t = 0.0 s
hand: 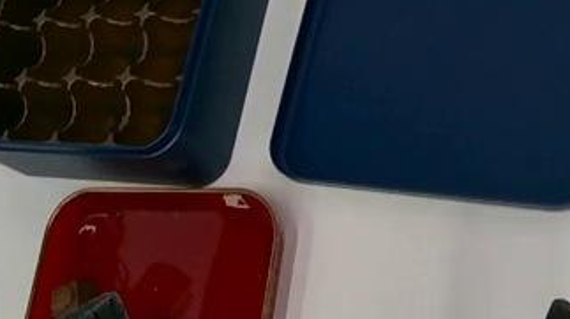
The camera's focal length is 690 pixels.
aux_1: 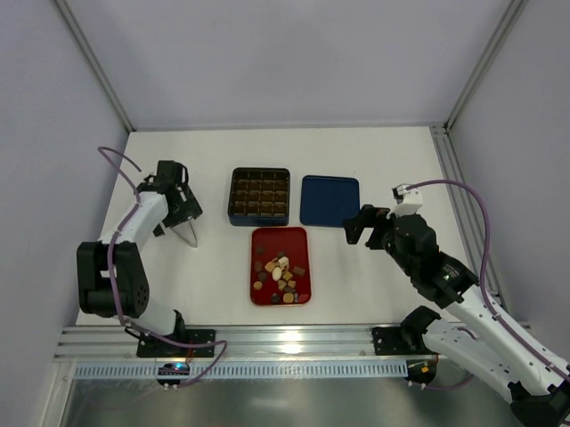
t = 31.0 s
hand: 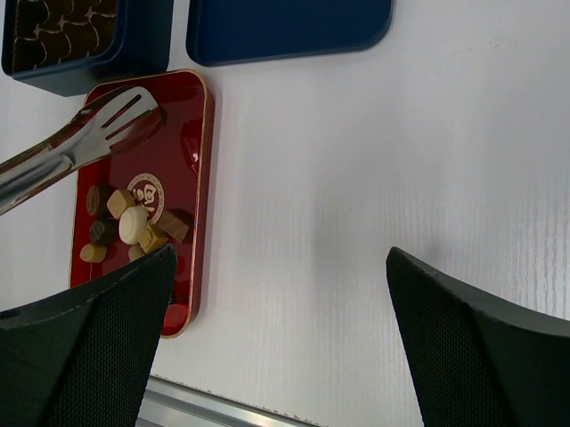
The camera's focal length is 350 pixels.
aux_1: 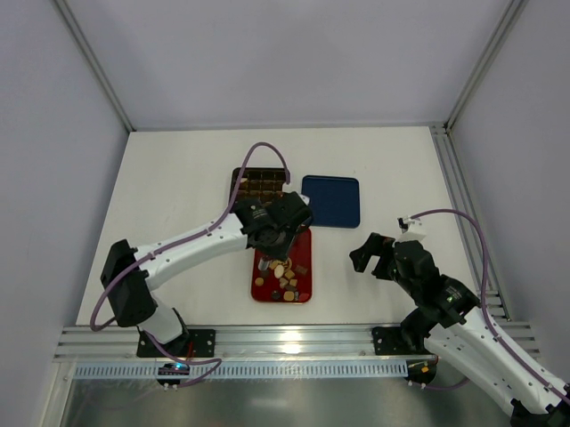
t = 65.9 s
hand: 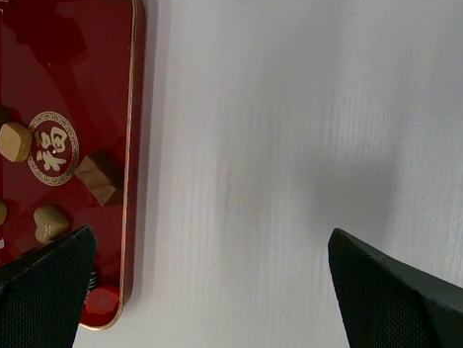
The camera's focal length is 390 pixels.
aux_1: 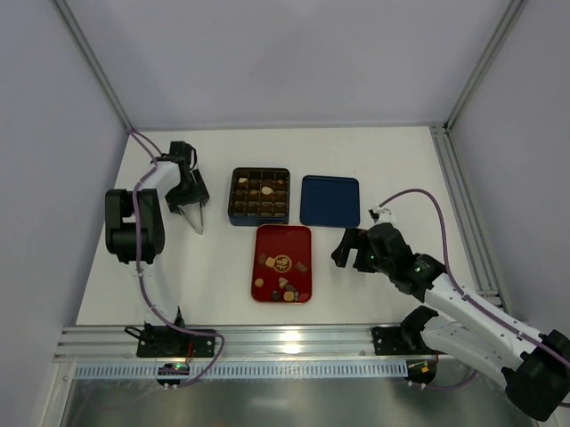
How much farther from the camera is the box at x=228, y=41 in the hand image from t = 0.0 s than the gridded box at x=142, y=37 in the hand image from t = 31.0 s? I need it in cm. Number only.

9.4

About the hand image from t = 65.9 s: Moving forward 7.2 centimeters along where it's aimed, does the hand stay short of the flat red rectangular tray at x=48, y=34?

yes

